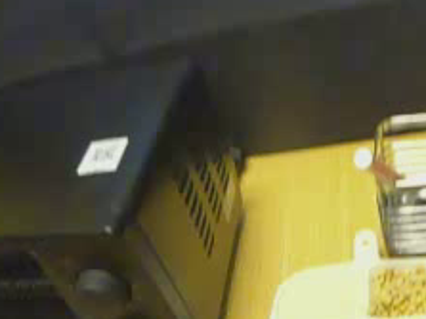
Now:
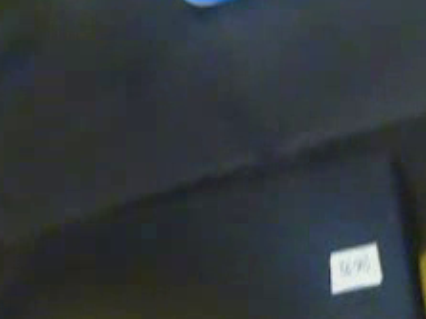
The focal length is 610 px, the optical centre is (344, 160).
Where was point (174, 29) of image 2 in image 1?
out of view
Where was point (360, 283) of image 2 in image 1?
[101, 168]
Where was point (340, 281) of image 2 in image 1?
[88, 165]
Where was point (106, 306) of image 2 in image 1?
out of view
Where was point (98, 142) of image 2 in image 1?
out of view
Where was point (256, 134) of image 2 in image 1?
[99, 39]
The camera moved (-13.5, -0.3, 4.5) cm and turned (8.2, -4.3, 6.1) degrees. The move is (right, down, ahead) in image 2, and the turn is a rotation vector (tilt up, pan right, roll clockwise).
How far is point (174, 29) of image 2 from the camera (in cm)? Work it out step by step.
Match in image 1: out of view, so can't triangulate
Depth ≈ 51.9 cm
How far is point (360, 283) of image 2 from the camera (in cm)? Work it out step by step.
Match in image 1: (101, 168)
Lens distortion: too large to triangulate
Depth ≈ 34.9 cm
